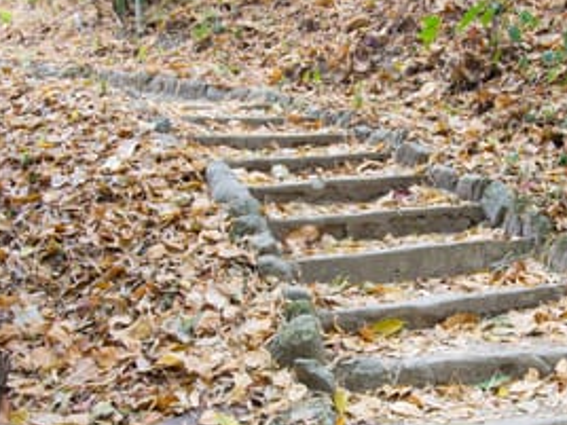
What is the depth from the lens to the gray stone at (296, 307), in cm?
319.7
